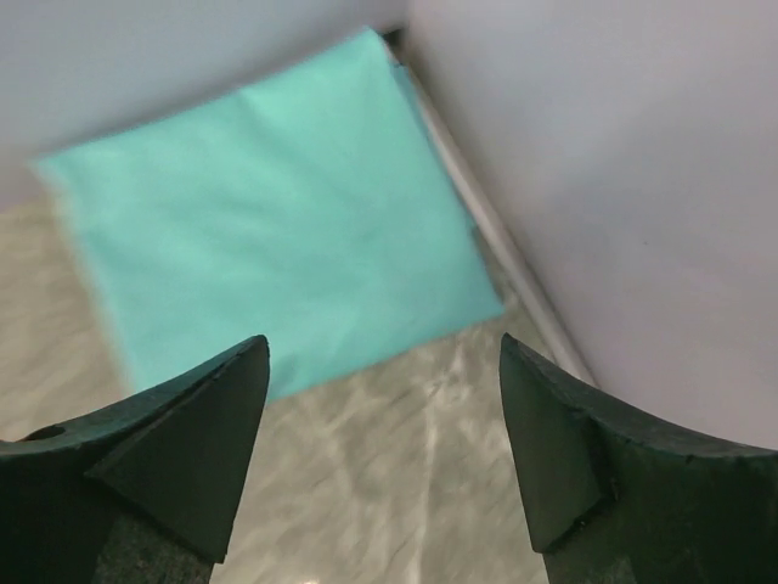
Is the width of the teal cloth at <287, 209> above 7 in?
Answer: yes
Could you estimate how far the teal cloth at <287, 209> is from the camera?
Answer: 29.4 cm
